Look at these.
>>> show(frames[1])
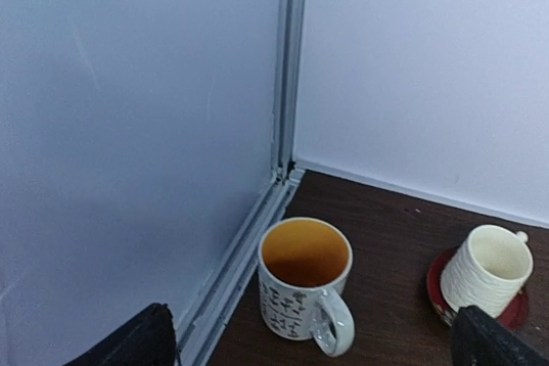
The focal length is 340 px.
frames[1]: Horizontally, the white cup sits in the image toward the right.
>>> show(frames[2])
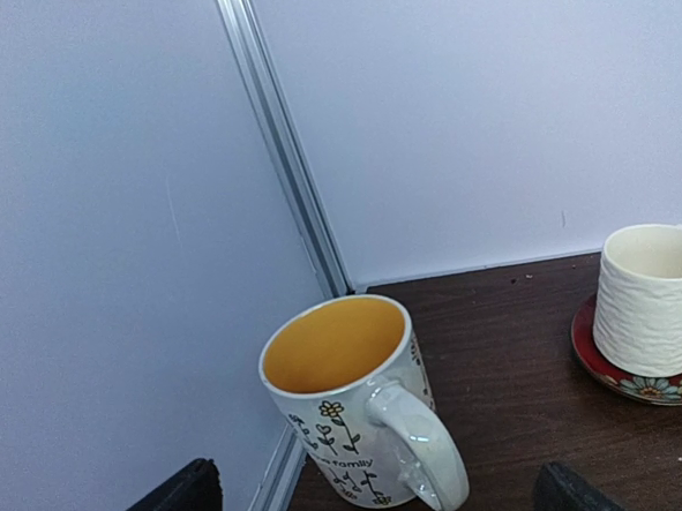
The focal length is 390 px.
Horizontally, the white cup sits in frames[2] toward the right.
